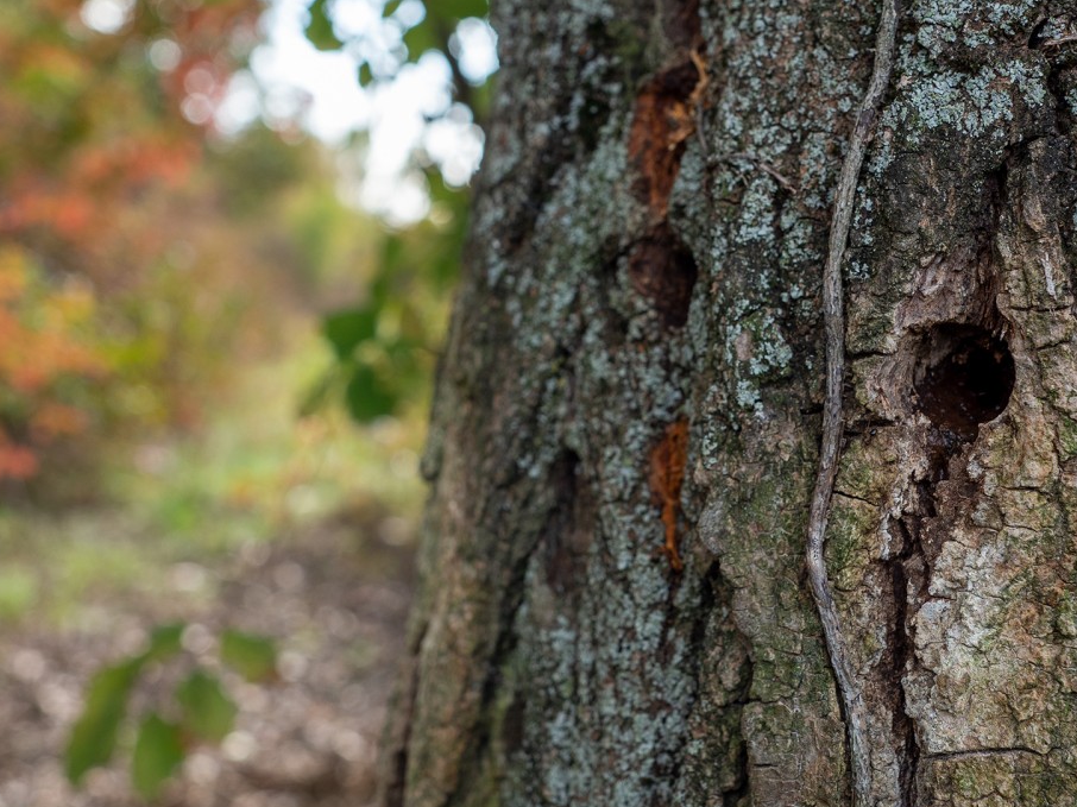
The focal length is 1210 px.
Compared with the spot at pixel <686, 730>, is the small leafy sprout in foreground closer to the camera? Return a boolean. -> False
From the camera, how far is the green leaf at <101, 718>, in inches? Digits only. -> 27.7
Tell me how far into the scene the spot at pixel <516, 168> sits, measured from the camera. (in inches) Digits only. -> 19.2
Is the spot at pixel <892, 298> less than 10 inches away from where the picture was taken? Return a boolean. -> False
